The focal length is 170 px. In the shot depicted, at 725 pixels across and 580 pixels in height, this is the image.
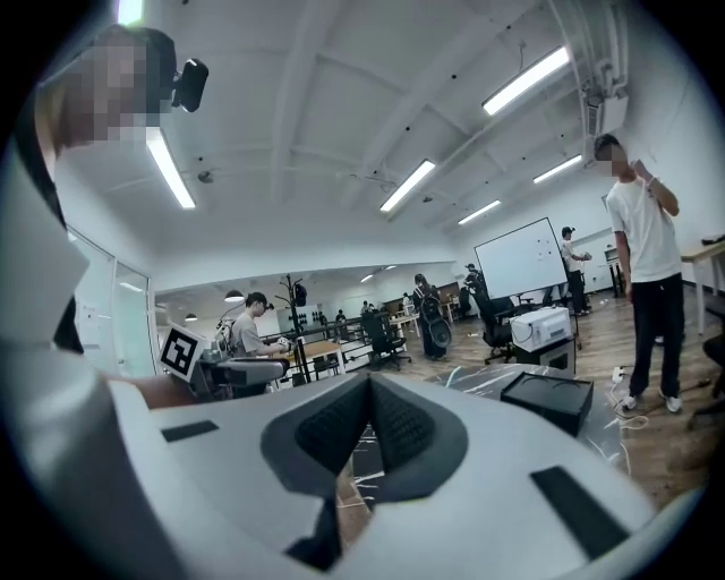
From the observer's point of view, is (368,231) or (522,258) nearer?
(522,258)

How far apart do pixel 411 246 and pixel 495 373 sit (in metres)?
4.45

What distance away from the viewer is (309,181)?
9.888 ft

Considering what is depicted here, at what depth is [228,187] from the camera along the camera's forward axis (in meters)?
2.45

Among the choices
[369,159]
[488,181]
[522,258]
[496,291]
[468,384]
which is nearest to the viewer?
[468,384]

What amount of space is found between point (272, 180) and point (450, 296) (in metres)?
6.34

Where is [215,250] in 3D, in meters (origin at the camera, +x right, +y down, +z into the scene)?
(-2.918, -0.719, 2.634)

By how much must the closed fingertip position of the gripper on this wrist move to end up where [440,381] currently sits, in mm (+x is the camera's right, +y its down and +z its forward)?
(367, 405, 635)

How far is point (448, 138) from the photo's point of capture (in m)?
2.29

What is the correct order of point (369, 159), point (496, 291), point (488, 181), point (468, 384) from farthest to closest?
point (488, 181) > point (369, 159) > point (496, 291) > point (468, 384)

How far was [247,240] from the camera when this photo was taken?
292.9 cm

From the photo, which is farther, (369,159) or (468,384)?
(369,159)

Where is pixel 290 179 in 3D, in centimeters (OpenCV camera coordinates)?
(-147.5, -210.2, 282.4)

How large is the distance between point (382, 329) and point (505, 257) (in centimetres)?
245.7

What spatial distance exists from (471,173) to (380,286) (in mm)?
4047

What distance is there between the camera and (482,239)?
187.71 inches

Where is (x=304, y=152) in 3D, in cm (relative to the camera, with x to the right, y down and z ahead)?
(-104.8, -227.4, 232.5)

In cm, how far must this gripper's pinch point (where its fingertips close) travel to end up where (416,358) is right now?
348.0

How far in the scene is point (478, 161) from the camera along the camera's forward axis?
2732 millimetres

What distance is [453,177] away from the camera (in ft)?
10.64

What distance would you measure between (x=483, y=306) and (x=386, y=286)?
381.1cm

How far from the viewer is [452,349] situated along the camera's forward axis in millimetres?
3090

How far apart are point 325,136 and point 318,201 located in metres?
1.60

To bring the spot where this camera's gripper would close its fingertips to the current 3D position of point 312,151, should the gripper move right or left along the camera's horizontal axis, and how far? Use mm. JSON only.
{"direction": "left", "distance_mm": 906}

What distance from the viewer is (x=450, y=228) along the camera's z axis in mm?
5488

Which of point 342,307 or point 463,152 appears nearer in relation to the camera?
point 463,152

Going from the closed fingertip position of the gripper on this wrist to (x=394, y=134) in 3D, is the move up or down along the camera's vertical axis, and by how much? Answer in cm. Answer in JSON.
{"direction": "up", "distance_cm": 248.6}
